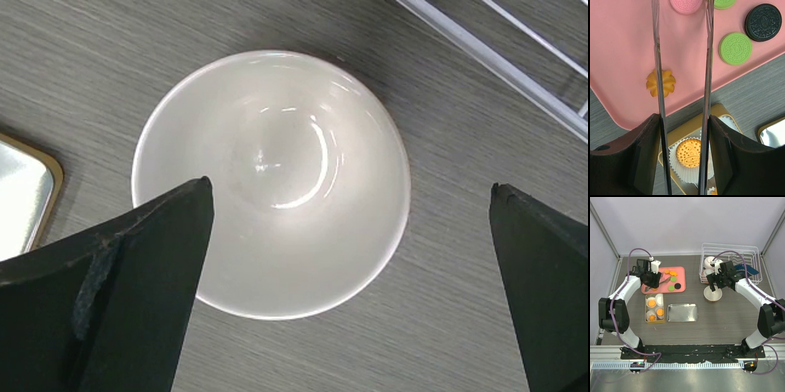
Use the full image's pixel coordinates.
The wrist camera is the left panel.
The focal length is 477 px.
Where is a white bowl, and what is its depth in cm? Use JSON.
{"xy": [272, 178], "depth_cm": 25.4}
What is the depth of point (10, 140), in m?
0.248
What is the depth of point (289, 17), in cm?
24.8
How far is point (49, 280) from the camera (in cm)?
7.1
